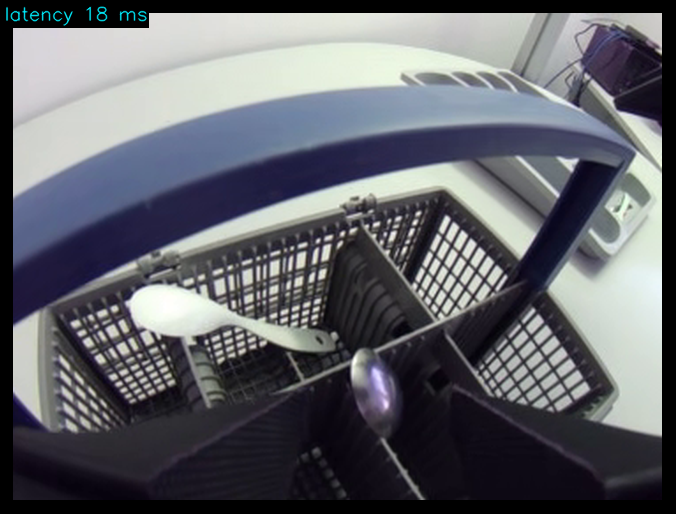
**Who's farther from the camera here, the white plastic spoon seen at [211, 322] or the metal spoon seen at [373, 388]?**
white plastic spoon

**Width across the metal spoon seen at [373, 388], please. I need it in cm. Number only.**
1.7

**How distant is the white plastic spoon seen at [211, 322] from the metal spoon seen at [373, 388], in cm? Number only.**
7.8

